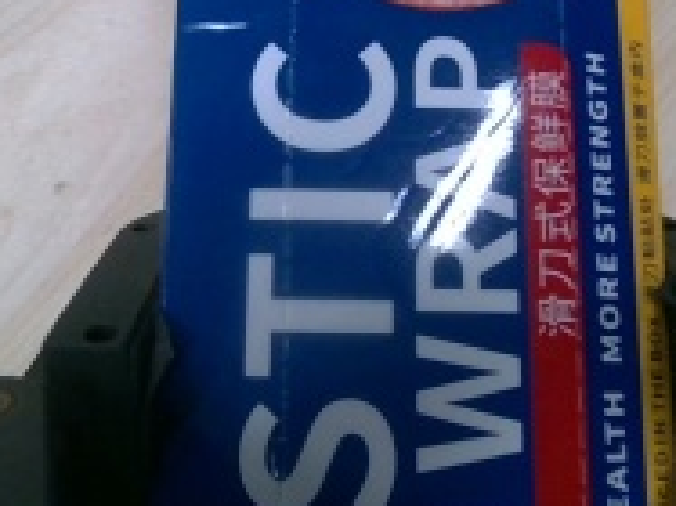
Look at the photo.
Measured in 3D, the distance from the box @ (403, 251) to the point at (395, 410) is 1.6 cm.
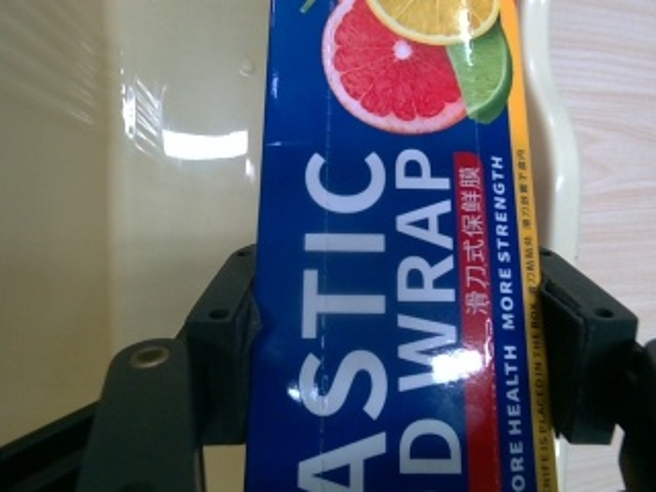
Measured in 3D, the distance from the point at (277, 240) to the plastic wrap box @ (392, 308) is 2.5 cm.
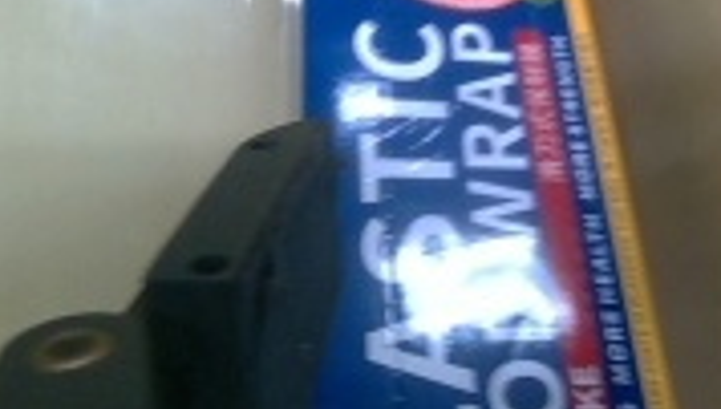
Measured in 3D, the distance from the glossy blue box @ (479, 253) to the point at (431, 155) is 1.5 cm.
